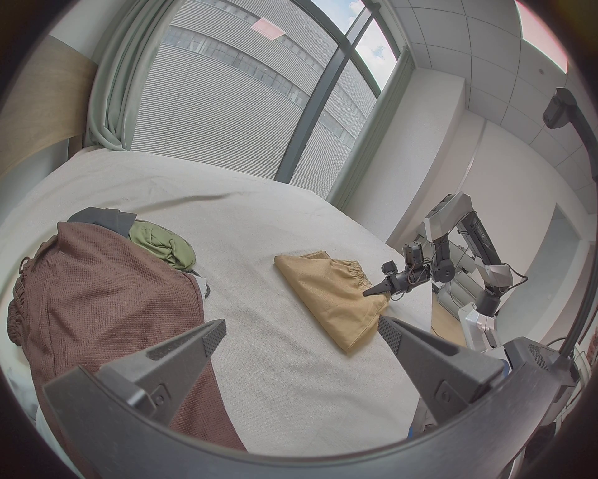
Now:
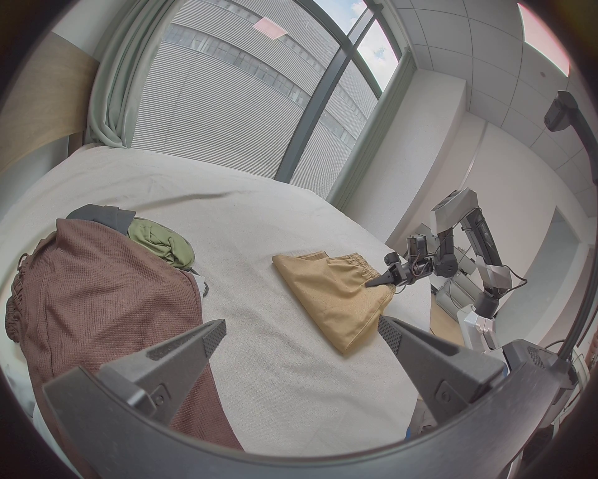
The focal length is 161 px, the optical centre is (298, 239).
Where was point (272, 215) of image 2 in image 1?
[272, 216]
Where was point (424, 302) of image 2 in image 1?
[425, 301]
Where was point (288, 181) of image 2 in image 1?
[288, 181]
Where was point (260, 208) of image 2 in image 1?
[260, 208]
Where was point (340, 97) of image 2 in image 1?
[339, 96]
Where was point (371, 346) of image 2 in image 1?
[373, 345]
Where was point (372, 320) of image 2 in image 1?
[372, 323]
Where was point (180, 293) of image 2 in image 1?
[182, 294]
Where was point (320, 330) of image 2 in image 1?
[321, 329]
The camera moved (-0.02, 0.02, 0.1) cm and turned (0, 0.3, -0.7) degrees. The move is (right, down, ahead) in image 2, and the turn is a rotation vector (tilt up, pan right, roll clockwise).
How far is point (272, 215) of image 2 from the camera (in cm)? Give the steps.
Same point in image 1: (272, 216)
Lens distortion: small
Without the rotation = (272, 216) rotated by (0, -0.3, 0.7) degrees = (271, 216)
Disparity in x = 271 − 272 = -1 px, too small to triangulate
Estimated depth ≈ 63.2 cm
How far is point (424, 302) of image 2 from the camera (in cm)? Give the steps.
Same point in image 1: (425, 301)
Lens distortion: too large to triangulate
Estimated depth ≈ 59.5 cm
